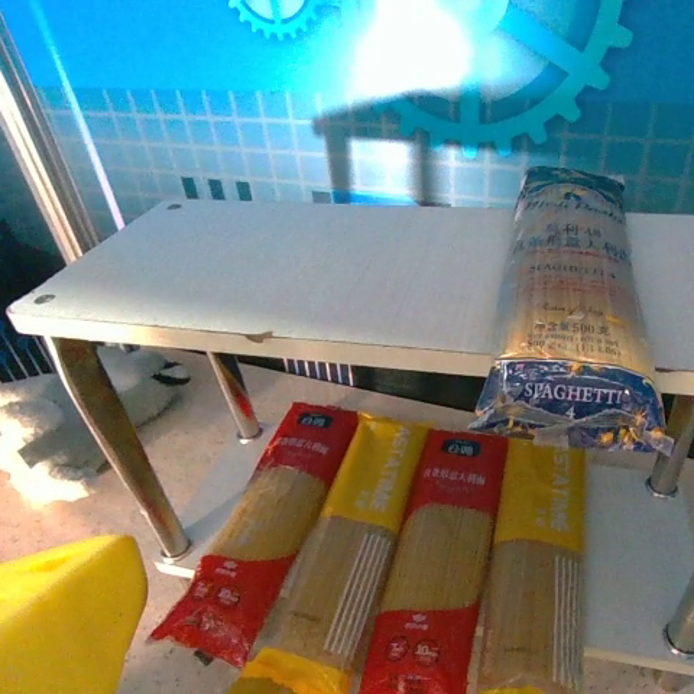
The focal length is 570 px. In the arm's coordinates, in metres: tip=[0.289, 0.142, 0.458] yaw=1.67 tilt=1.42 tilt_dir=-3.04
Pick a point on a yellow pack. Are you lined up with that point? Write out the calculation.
Yellow pack: at (341, 555)
Spot straight below the gripper: below the image
Error right in the image ≈ -0.086 m
Error up in the image ≈ 0.250 m
Image right, in the arm's axes = (cos(yaw), sin(yaw)) = (cos(1.67), sin(1.67)) = (-0.099, 0.995)
Image up, in the arm's axes = (-sin(yaw), cos(yaw)) = (-0.995, -0.099)
Move = error right × image right + error up × image up = -0.086 × (-0.099, 0.995) + 0.250 × (-0.995, -0.099) = (-0.240, -0.110) m
Target = tip + move = (0.289, 0.142) + (-0.240, -0.110) = (0.049, 0.032) m
Length of the move = √((-0.240)² + (-0.110)²) = 0.264 m
Lined up (within 0.02 m)? 0.264 ≥ 0.02, so no
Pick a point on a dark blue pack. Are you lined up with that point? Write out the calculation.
Dark blue pack: at (570, 311)
Spot straight below the gripper: below the image
Error right in the image ≈ 0.070 m
Error up in the image ≈ 0.180 m
Image right, in the arm's axes = (cos(yaw), sin(yaw)) = (cos(1.67), sin(1.67)) = (-0.099, 0.995)
Image up, in the arm's axes = (-sin(yaw), cos(yaw)) = (-0.995, -0.099)
Move = error right × image right + error up × image up = 0.070 × (-0.099, 0.995) + 0.180 × (-0.995, -0.099) = (-0.186, 0.052) m
Target = tip + move = (0.289, 0.142) + (-0.186, 0.052) = (0.103, 0.194) m
Length of the move = √((-0.186)² + 0.052²) = 0.193 m
Lined up (within 0.02 m)? 0.193 ≥ 0.02, so no
